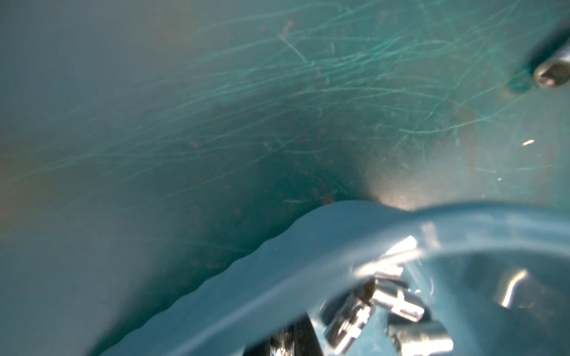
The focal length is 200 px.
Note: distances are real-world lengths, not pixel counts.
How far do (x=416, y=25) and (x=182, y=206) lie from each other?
12.1cm

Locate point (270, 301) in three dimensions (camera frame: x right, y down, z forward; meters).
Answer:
(-0.005, 0.046, 0.084)

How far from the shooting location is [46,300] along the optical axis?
0.101 metres

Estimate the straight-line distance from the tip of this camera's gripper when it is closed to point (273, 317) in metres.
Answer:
0.013

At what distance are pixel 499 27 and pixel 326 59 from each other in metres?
0.069

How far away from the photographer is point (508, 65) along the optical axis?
8.2 centimetres

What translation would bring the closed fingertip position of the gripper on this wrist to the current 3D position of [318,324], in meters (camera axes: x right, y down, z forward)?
(0.018, 0.014, 0.004)

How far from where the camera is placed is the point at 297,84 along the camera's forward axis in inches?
3.26

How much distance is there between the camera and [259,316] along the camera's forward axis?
0.271 ft

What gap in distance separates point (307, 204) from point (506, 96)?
0.094 metres

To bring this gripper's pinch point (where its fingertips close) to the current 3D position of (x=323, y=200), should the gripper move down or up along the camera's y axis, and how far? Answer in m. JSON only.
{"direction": "up", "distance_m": 0.044}

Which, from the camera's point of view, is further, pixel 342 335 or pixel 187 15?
pixel 342 335

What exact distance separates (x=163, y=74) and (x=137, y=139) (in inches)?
1.12

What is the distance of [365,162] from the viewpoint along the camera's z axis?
0.089 metres

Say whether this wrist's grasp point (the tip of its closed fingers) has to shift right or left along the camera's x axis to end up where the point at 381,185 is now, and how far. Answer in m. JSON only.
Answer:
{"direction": "right", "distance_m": 0.045}

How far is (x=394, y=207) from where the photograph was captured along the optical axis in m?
0.093

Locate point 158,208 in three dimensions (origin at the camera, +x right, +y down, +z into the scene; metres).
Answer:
(-0.057, 0.010, 0.093)

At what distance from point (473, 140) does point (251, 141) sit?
0.320 feet

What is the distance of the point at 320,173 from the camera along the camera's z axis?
90mm

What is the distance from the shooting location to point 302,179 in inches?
3.56

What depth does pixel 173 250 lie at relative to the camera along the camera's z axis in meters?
0.096

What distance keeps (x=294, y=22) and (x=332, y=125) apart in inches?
1.60

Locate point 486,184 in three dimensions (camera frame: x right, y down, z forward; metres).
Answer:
(0.093, 0.000, 0.091)
